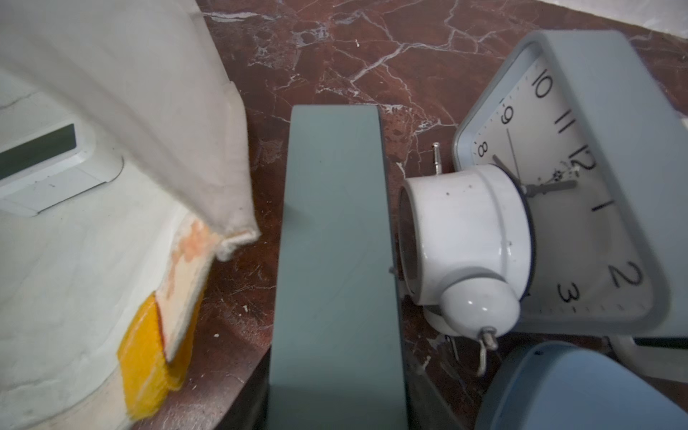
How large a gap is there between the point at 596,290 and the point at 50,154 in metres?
0.34

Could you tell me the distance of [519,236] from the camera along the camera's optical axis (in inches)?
4.38

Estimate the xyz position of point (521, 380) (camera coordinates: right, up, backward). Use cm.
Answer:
(10.4, -8.5, -13.4)

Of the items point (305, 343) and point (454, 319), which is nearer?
point (305, 343)

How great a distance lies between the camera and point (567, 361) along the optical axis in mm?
127

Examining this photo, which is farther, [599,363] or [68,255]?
[68,255]

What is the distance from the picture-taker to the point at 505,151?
164 millimetres

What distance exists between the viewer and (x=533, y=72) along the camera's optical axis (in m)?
0.14

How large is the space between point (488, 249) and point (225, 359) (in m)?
0.18

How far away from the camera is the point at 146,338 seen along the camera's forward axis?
3.69 inches

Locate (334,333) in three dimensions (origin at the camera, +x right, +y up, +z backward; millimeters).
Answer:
(0, -34, -76)

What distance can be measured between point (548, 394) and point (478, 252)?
0.262 ft

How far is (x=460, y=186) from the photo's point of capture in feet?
0.42

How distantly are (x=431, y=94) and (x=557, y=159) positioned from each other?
150 millimetres

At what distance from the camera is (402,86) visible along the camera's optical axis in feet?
0.83

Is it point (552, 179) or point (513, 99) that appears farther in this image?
point (513, 99)

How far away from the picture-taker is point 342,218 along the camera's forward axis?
90 millimetres

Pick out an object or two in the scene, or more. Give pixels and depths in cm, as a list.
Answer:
- grey-green slab-shaped alarm clock [331,242]: 8.6 cm
- grey square analogue clock [558,178]: 12.6 cm
- white twin-bell clock [465,238]: 11.6 cm
